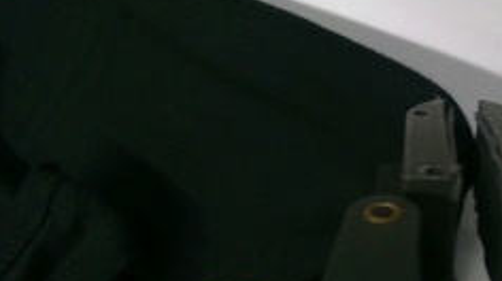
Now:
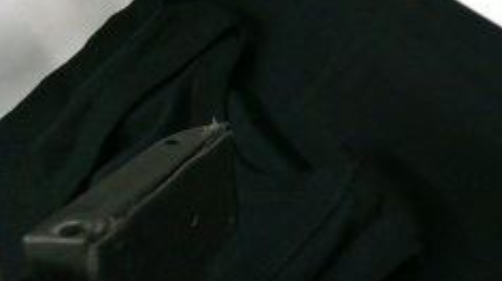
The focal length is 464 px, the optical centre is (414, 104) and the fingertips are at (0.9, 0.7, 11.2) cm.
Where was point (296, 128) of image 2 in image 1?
[35, 151]
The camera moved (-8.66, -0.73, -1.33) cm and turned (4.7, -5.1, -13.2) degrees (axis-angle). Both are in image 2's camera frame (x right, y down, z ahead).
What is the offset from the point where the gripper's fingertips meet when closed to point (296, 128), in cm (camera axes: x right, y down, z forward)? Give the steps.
Same point in image 1: (35, 151)
Lens distortion: small
Without the rotation = (35, 151) rotated by (-4.7, 5.1, 13.2) degrees = (93, 107)
Disparity in x = 93 - 296 = -203 px
Pixels from centre = 93 - 414 = -321 px
Depth = (focal length · move right - pixels from centre · move ahead) / disparity = (464 · (-8.66) - (-321) · (-1.33)) / (-203) = (-4018.24 - 426.93) / (-203) = -4445.17 / (-203) = 21.9 cm
Right of the camera = (x - centre x) · depth / focal length = (296 - 414) · 21.9 / 464 = -5.6 cm
Down from the camera = (y - centre y) · depth / focal length = (128 - 104) · 21.9 / 464 = 1.1 cm
Offset = (right, down, depth) - fingertips = (-5.6, 1.1, 21.9) - (0.9, 0.7, 11.2) = (-6.5, 0.4, 10.7) cm
Between the fingers? no
